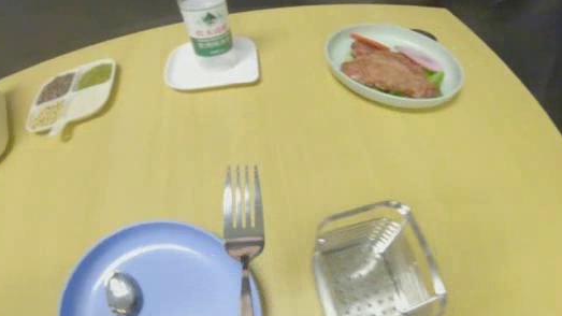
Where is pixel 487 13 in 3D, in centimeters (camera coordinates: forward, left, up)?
(65.1, -47.6, 41.6)

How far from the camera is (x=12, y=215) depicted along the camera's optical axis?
374mm

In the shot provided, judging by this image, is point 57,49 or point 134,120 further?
point 57,49

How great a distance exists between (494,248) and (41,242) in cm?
52.9

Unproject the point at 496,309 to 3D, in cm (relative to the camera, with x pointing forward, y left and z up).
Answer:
(27.7, -22.6, -15.9)

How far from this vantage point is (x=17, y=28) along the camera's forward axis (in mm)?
549

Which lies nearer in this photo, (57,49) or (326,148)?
(326,148)

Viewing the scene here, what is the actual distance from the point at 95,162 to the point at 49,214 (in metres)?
0.10

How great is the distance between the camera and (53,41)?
0.61 metres

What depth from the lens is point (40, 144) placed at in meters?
0.45

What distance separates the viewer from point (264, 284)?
312mm

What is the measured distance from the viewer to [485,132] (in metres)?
0.43

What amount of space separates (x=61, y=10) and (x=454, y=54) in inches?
28.86

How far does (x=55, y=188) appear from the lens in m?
0.40

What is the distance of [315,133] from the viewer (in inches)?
16.87

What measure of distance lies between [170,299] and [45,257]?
0.18 metres
